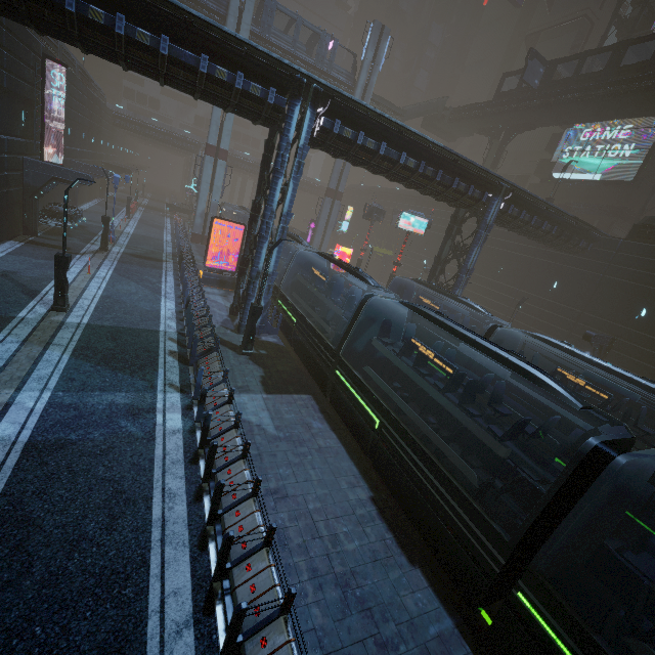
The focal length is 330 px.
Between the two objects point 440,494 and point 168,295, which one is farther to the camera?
point 168,295

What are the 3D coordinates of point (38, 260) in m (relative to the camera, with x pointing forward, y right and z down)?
(18.78, -16.58, -3.84)

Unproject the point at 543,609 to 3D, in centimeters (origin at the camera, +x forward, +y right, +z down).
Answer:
(594, 392, 511)

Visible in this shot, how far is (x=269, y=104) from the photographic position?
13695 millimetres

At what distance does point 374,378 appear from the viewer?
11.3 m

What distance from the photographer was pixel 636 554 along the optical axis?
5.91 m

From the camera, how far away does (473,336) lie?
9148 millimetres

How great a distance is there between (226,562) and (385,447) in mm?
5434

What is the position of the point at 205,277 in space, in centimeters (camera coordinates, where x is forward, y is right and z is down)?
(2309, -862, -350)

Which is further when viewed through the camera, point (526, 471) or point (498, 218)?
point (498, 218)

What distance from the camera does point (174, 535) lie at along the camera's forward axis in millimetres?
6965

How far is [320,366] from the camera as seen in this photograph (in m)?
14.4

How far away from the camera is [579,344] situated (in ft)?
88.6

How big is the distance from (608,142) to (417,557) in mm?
47405

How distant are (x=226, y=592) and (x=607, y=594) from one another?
26.2 feet

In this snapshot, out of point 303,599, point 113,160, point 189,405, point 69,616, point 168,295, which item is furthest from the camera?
point 113,160

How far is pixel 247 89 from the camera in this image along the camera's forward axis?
1320 centimetres

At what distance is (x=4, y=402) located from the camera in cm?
884

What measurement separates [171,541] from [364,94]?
43551 millimetres

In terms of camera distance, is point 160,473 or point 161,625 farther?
point 160,473

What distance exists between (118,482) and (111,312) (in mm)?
10368

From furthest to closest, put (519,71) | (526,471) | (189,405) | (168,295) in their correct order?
(519,71), (168,295), (189,405), (526,471)

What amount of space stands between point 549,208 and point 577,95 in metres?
16.7
